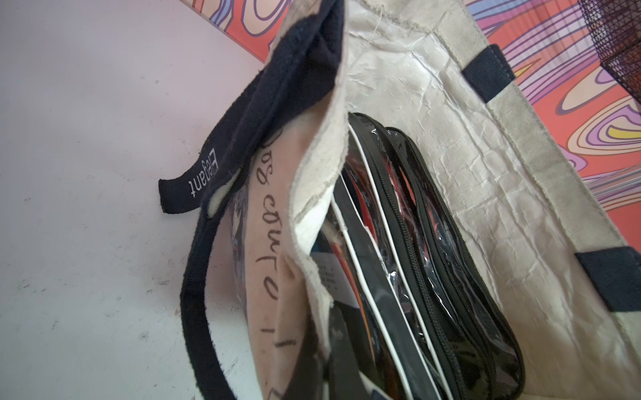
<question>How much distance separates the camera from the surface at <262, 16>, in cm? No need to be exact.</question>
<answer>41 centimetres</answer>
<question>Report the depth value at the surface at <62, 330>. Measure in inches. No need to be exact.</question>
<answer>6 inches</answer>
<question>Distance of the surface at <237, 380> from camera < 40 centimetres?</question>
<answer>Yep</answer>
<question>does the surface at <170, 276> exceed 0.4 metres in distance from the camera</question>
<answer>Nope</answer>
